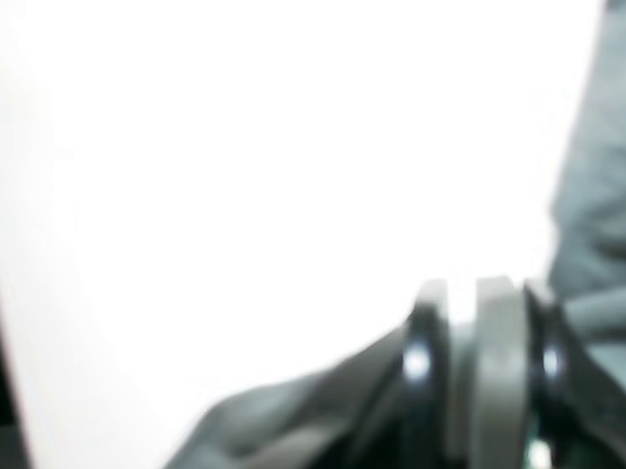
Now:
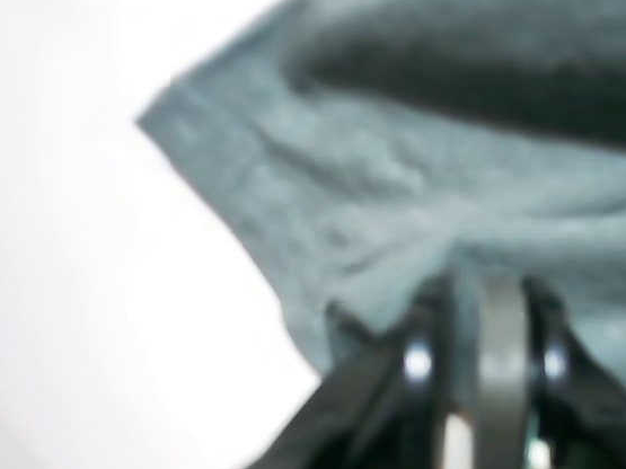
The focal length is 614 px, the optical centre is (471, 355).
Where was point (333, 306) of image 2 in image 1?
hidden
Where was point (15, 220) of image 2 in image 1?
[108, 362]
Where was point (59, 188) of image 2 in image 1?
[143, 335]
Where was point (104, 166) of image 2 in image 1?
[179, 315]
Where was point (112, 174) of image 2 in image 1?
[186, 321]
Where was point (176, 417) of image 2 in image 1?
out of view
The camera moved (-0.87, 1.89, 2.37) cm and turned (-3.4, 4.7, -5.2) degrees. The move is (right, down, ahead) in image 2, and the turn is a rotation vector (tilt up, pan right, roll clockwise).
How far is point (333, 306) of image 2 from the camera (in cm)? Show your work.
Match in image 1: hidden, so can't triangulate
Depth ≈ 14.6 cm
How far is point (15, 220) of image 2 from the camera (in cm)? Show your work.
Match in image 1: (108, 362)
Lens distortion: small
Without the rotation = (108, 362) rotated by (3.4, -4.7, 5.2) degrees = (38, 288)
Parallax in y = 288 - 220 = 68 px
Pixels from centre = 288 - 355 = -67 px
Depth = (focal length * move down - pixels from centre * move ahead) / parallax = (614 * 1.89 - (-67) * 2.37) / 68 = (1160.46 - (-158.79)) / 68 = 1319.25 / 68 = 19.4 cm
